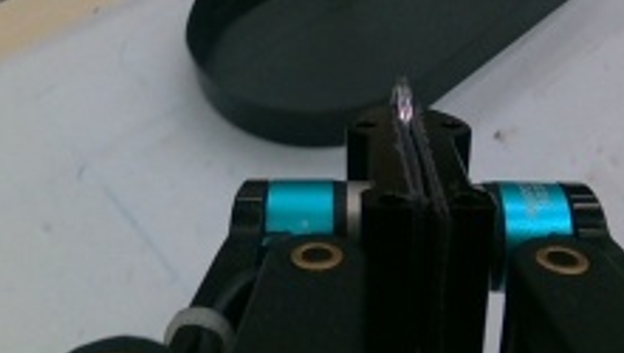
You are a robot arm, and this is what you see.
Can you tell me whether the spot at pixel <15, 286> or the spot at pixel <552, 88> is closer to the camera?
The spot at pixel <15, 286>
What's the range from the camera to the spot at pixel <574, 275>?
0.069 meters
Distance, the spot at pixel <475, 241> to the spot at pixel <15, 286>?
0.255 meters
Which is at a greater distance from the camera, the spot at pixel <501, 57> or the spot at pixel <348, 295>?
The spot at pixel <501, 57>
